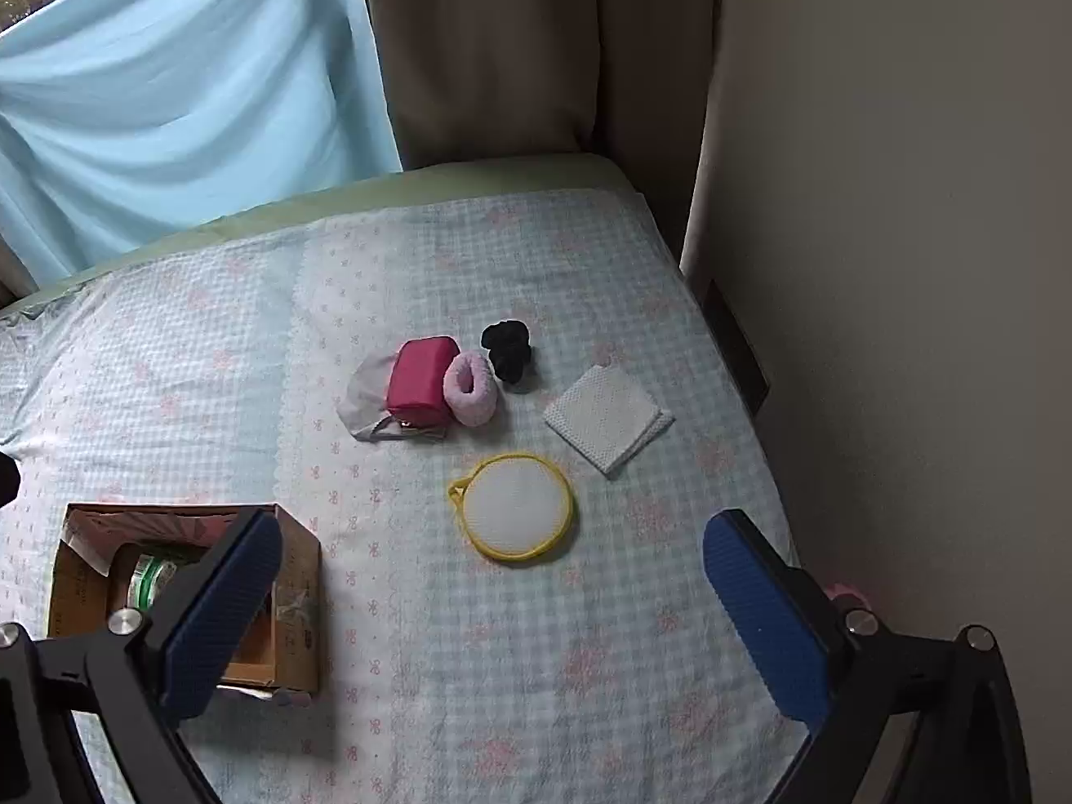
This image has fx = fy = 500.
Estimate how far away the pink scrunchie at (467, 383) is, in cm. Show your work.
Physical size ≈ 8.0 cm
Edge pixels: (469, 352), (469, 426)
Apparent size = 426 - 352 = 74 px
Depth = focal length × physical size / apparent size = 500 × 8.0 / 74 = 54.1 cm
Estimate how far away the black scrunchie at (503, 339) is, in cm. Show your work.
Physical size ≈ 6.4 cm
Edge pixels: (497, 323), (523, 374)
Apparent size = √((523 - 497)² + (374 - 323)²) = 57 px
Depth = focal length × physical size / apparent size = 500 × 6.4 / 57 = 56.1 cm
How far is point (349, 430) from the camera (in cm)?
56.3
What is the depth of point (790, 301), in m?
0.62
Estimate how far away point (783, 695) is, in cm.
6.6
